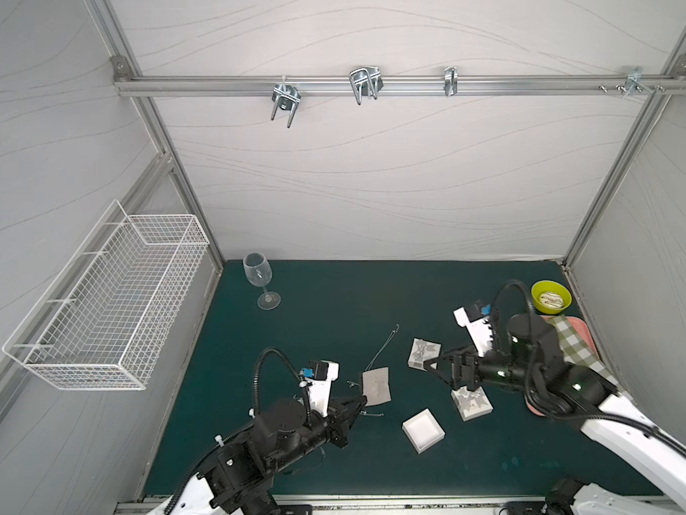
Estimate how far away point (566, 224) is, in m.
1.168
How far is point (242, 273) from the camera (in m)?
1.015
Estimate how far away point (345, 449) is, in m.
0.623
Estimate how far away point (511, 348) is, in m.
0.573
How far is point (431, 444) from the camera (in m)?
0.846
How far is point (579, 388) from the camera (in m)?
0.522
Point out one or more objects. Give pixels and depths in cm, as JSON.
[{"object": "silver chain necklace", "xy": [375, 357], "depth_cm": 101.2}, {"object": "green bowl", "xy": [549, 297], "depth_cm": 110.7}, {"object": "clear wine glass", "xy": [257, 267], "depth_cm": 98.8}, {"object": "white wire basket", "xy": [107, 317], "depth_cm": 70.1}]
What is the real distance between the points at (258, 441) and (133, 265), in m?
0.505
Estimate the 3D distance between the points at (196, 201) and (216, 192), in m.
0.068
